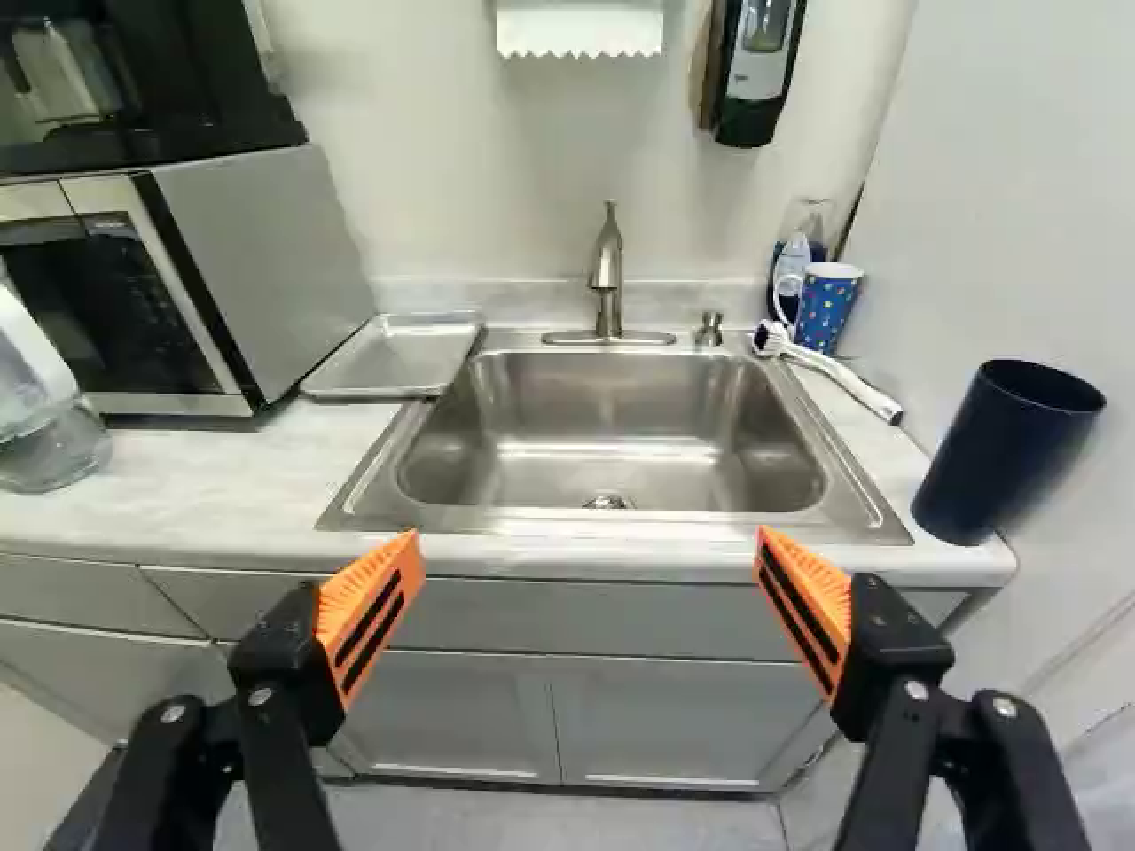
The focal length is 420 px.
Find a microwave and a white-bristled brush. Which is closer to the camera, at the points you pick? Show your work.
Microwave: pixel (190, 288), depth: about 47.8 cm
White-bristled brush: pixel (770, 341), depth: about 73.0 cm
Depths: 47.8 < 73.0
Answer: microwave
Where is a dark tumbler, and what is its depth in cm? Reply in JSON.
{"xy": [1025, 415], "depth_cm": 32.8}
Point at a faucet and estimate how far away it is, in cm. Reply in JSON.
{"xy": [609, 335], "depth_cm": 79.8}
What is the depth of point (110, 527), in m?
0.46
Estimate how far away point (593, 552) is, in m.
0.43
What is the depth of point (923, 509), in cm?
43.4
